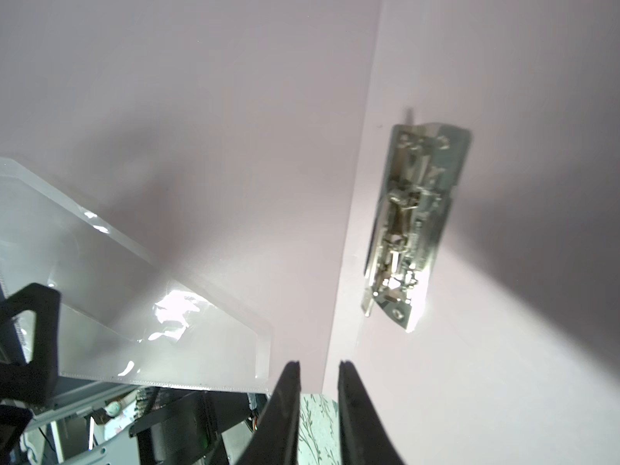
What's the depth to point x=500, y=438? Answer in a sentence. Point x=500, y=438 is at a depth of 4.1 in.
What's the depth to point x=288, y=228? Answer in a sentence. Point x=288, y=228 is at a depth of 6.3 in.
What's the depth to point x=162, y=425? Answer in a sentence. Point x=162, y=425 is at a depth of 13.4 in.
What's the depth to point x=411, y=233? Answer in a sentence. Point x=411, y=233 is at a depth of 5.0 in.
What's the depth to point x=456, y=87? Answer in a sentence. Point x=456, y=87 is at a depth of 3.9 in.
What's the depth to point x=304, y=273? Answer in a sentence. Point x=304, y=273 is at a depth of 7.0 in.
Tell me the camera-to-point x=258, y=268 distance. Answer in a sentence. From the viewpoint of this photo, point x=258, y=268 is 6.7 in away.
